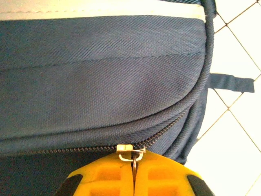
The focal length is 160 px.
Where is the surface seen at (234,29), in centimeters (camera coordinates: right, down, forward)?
(17.5, -11.6, 26.7)

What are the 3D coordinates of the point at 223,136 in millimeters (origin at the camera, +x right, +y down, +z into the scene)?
(132, 53, 224)

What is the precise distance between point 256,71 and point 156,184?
0.29 meters

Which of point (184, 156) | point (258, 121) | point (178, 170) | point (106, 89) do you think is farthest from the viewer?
point (258, 121)

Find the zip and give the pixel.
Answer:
(171, 128)

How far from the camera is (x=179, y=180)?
0.06 metres

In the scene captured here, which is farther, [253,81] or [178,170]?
[253,81]

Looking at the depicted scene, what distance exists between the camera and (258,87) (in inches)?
10.13

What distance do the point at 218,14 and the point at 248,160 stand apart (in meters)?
0.23

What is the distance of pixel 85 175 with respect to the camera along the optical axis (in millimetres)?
64

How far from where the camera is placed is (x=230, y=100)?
0.24 meters

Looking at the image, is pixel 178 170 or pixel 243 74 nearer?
pixel 178 170

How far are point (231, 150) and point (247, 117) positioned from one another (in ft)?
0.19

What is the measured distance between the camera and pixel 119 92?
0.317 feet

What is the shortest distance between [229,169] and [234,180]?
0.02m

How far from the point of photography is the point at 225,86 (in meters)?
0.24

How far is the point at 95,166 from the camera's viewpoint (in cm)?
7.1

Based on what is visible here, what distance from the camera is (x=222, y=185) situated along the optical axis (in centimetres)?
21.0
